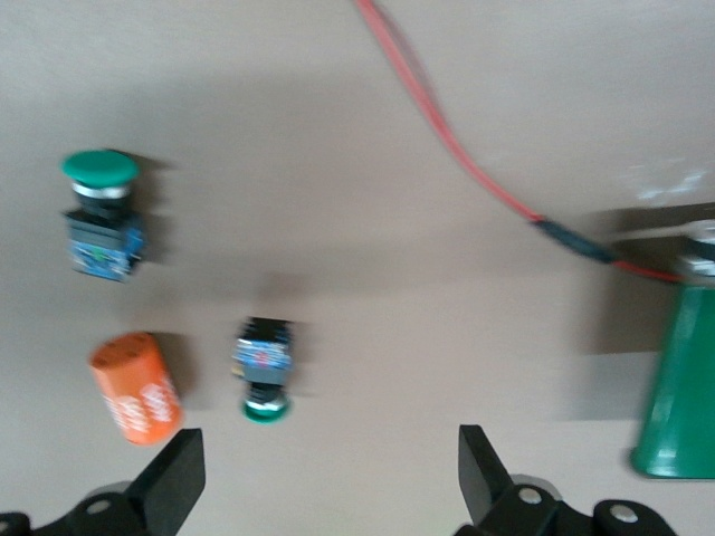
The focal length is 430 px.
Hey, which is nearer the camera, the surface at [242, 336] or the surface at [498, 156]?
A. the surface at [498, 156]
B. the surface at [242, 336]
A
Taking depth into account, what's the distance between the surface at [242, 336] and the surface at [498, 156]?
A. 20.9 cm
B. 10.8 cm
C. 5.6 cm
A
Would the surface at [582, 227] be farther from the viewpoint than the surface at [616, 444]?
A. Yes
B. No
B
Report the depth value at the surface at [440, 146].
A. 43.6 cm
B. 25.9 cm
B
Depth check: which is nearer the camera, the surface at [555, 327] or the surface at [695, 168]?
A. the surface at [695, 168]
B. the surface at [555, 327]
A
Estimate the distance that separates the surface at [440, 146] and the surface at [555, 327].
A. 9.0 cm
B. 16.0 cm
B
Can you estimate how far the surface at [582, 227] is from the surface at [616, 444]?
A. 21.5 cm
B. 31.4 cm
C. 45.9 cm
A
